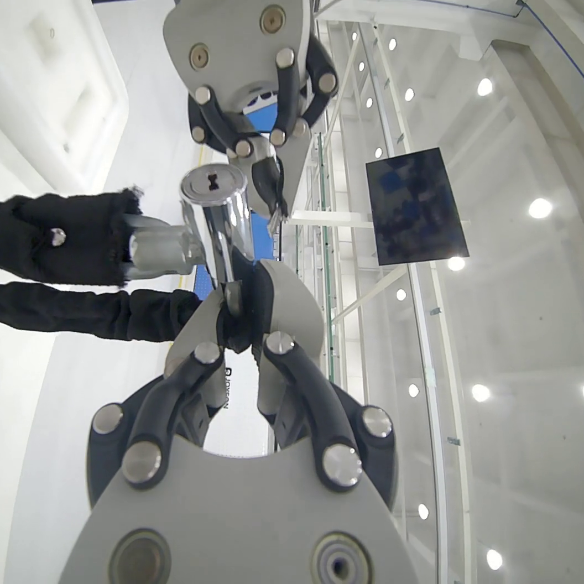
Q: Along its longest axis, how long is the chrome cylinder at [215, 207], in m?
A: approximately 0.041 meters
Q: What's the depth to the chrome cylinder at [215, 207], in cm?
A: approximately 7.8 centimeters
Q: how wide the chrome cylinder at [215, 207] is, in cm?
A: approximately 2.1 centimeters
